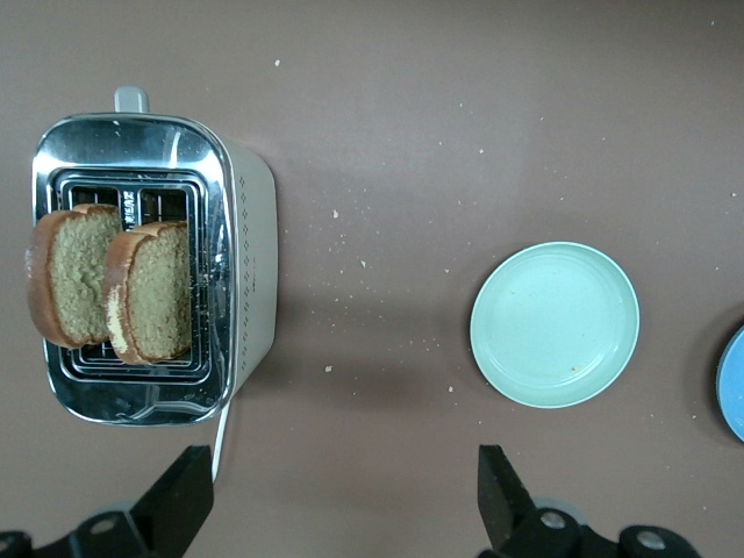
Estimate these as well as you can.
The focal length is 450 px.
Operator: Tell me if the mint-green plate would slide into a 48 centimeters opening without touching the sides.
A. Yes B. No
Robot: A.
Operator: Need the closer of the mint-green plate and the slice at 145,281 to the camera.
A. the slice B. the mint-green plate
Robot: A.
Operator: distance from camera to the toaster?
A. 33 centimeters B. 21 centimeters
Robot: A.
